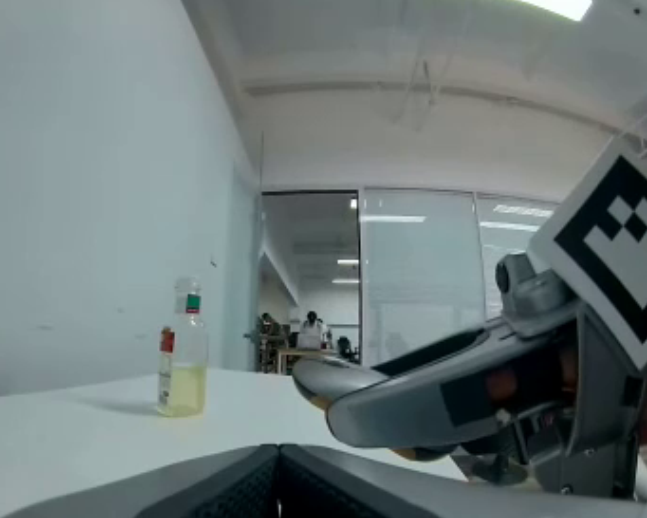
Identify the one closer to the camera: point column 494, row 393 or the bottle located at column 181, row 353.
Point column 494, row 393.
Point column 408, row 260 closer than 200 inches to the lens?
yes
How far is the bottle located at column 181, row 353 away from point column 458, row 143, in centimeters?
Somewhere around 301.1 centimeters.
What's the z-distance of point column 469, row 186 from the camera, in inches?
That's 101.1 inches.
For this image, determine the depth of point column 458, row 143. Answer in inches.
I'd say 104.3 inches.
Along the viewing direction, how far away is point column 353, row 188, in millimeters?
That's 2511 millimeters.
